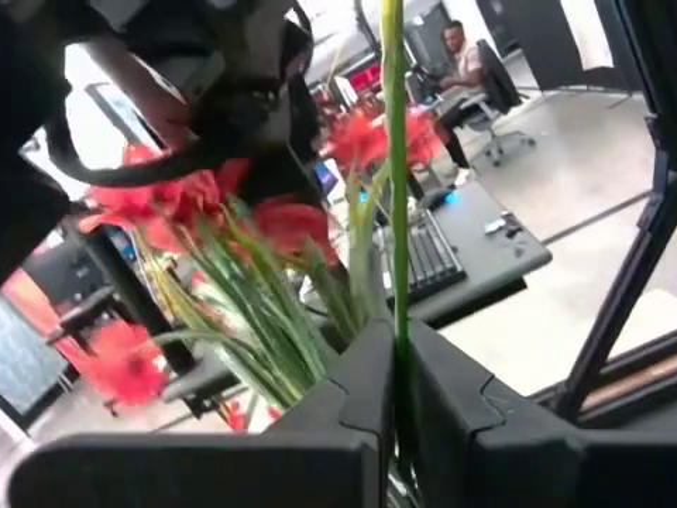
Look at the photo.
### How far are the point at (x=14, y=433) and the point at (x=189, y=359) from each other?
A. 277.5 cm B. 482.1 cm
B

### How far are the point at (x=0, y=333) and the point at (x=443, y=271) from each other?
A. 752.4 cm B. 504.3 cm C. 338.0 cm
B

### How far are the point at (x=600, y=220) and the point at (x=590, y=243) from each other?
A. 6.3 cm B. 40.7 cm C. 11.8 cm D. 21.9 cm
D

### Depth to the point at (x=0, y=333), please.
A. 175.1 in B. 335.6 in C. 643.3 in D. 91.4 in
A

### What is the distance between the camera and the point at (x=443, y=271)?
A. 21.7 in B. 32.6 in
B

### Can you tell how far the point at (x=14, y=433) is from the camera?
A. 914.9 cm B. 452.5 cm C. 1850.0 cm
B

